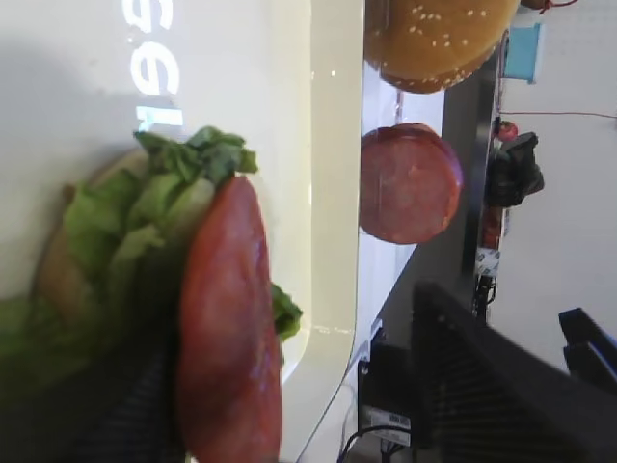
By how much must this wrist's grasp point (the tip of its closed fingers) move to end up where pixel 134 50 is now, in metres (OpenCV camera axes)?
(-0.047, -0.070, 0.005)

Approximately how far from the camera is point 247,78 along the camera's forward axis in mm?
179

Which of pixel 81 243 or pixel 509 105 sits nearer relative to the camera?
pixel 81 243

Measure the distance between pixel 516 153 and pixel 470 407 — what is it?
5.535 feet

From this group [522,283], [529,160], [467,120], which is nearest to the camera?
[467,120]

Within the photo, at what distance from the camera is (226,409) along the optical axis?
0.097 meters

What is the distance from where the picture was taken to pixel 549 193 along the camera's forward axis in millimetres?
1780

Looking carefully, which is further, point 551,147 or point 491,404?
point 551,147

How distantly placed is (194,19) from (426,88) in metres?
0.168

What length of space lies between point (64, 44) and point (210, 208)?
0.050m

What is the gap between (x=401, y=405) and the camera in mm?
494

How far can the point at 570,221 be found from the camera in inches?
70.20

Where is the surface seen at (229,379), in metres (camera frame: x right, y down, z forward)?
(-0.016, 0.035, 0.097)

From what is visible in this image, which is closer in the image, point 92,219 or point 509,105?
point 92,219

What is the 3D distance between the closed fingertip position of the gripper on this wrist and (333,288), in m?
0.146

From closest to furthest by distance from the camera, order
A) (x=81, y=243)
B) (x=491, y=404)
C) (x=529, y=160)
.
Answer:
1. (x=491, y=404)
2. (x=81, y=243)
3. (x=529, y=160)

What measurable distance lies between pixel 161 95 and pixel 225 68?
0.113 feet

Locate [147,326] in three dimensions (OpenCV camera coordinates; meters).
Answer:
(-0.032, 0.023, 0.094)

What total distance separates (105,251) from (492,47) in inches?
8.84

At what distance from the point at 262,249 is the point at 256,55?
100 mm

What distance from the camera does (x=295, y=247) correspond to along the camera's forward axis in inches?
9.50

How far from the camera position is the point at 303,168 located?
0.238m

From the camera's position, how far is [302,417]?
9.16 inches

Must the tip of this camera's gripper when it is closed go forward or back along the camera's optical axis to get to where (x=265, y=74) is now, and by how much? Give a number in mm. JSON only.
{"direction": "forward", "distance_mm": 70}

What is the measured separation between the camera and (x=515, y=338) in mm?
2002

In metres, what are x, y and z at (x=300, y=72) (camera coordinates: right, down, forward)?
(-0.004, -0.063, 0.220)

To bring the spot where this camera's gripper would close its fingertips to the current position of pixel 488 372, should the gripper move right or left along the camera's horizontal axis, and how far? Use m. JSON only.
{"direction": "right", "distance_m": 0.028}
